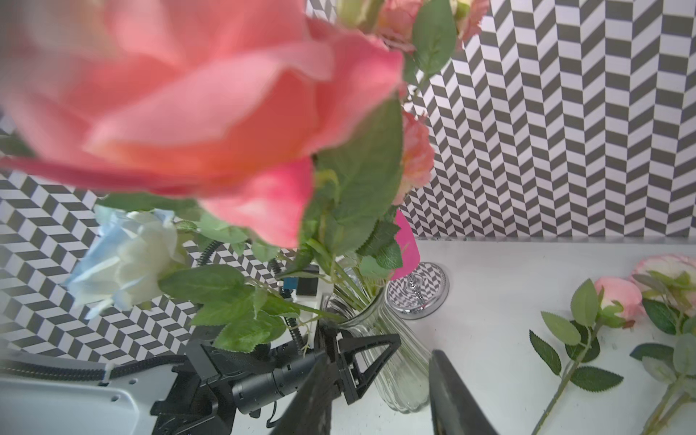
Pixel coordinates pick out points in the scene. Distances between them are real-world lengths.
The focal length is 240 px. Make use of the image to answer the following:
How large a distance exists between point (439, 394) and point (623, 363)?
39.9 centimetres

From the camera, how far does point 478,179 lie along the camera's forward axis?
0.497 metres

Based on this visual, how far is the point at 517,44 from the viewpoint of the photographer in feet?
1.162

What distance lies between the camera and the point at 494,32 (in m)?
0.358

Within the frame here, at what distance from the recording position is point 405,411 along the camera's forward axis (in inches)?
14.14

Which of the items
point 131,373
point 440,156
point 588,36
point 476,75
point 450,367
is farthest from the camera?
point 440,156

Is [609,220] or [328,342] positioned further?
[609,220]

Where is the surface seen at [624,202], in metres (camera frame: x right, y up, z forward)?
(0.437, 0.028, 0.391)

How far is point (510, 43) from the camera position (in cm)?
35.7

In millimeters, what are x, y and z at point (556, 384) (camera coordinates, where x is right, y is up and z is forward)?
(263, -197, 314)

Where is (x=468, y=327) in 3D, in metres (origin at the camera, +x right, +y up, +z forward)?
(0.201, -0.172, 0.422)

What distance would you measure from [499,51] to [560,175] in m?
0.220

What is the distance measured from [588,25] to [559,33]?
2.8 cm

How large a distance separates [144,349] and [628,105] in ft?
3.418

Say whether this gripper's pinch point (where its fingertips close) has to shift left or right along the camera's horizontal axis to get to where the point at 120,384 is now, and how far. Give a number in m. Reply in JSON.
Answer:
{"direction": "left", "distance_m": 0.232}

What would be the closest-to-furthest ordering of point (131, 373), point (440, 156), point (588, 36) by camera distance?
point (131, 373)
point (588, 36)
point (440, 156)

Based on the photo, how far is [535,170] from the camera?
0.437 metres

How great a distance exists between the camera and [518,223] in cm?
50.4

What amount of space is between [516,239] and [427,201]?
0.199 m

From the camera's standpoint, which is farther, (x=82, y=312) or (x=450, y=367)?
(x=82, y=312)

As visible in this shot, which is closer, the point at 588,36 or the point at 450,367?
the point at 450,367

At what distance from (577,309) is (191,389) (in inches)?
18.39

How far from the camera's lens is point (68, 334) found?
0.511 metres

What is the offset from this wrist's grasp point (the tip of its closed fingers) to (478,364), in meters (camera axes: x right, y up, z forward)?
(0.186, -0.152, 0.275)

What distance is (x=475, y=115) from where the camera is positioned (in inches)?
17.23

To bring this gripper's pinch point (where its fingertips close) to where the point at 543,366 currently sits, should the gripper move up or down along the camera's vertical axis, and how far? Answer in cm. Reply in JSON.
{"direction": "down", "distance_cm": 13.6}

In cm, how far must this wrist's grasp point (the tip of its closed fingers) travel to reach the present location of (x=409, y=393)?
33.3
